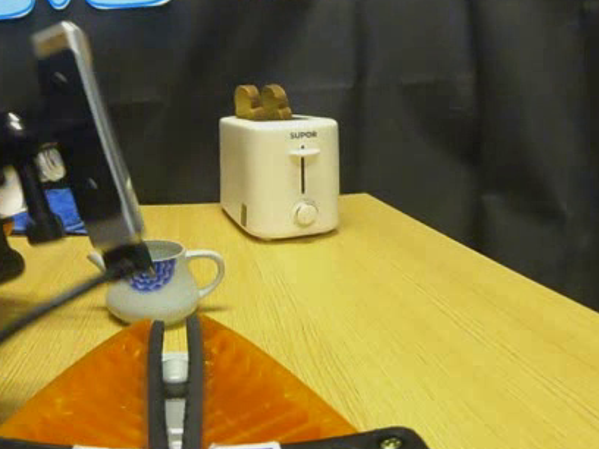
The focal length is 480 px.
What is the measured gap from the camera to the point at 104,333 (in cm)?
36.0

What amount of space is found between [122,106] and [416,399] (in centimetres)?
67.2

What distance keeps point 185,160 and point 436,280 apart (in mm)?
504

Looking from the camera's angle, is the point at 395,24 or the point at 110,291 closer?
the point at 110,291

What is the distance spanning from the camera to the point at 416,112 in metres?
0.823

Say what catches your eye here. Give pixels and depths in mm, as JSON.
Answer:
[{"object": "cream toaster", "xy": [279, 175], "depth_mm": 573}, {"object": "black cloth wall", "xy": [549, 19], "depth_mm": 643}, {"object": "pale wooden desk", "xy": [476, 357], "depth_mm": 307}]

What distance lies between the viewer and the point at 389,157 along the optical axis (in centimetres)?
86.3

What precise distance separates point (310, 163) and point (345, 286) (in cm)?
19.9

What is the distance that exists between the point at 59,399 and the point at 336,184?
0.534 m

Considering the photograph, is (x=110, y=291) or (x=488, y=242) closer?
(x=110, y=291)

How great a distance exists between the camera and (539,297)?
1.256ft

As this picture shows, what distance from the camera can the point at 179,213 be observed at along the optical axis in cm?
74.6

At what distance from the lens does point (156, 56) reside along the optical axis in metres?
0.699

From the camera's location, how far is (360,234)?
2.053 ft

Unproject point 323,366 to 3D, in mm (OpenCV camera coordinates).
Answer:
(22, 112, 314)

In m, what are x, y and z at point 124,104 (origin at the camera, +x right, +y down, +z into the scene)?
(-0.289, -0.222, 0.711)

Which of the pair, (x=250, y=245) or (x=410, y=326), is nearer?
(x=410, y=326)

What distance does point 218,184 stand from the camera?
80.9 cm
